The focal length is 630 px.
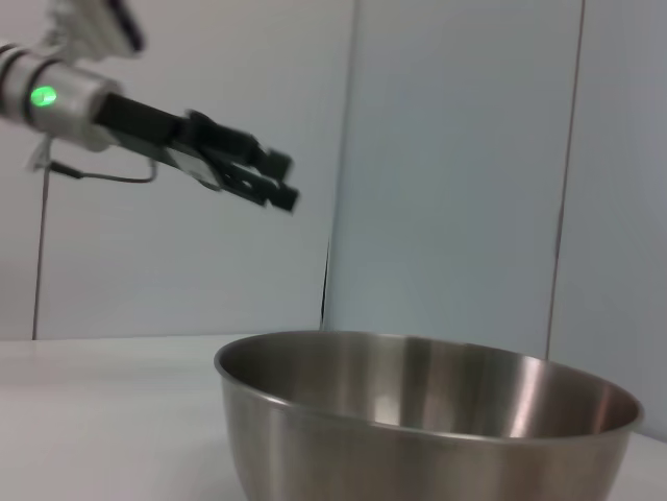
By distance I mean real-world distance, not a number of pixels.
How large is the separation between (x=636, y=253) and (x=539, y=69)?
0.230 meters

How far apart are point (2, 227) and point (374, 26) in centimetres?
55.7

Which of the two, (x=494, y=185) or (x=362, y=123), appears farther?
(x=362, y=123)

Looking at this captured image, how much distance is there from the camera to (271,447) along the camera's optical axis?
10.27 inches

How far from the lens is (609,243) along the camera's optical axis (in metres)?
0.634

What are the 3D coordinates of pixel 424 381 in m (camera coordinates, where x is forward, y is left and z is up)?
(0.420, -0.056, -0.086)

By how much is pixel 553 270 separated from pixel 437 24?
0.357 meters

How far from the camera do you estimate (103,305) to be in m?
0.795

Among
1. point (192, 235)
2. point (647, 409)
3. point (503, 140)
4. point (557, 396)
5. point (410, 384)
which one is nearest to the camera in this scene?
point (557, 396)

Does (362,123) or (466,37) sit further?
(362,123)

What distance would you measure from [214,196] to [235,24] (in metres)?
0.227

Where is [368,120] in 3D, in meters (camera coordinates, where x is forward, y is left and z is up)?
(0.921, -0.041, 0.192)

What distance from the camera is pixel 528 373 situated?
1.270ft

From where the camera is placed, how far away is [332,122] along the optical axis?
938 millimetres

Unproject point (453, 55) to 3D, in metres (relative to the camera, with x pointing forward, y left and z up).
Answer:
(0.796, -0.142, 0.246)

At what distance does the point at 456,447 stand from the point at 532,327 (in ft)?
1.665

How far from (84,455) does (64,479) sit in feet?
0.130

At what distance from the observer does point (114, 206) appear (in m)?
0.785

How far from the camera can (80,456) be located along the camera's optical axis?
436mm

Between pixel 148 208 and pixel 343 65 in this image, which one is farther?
pixel 343 65

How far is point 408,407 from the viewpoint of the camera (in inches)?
16.44

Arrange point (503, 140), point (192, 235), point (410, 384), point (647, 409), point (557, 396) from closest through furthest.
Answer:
point (557, 396), point (410, 384), point (647, 409), point (503, 140), point (192, 235)

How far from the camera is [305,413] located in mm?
247
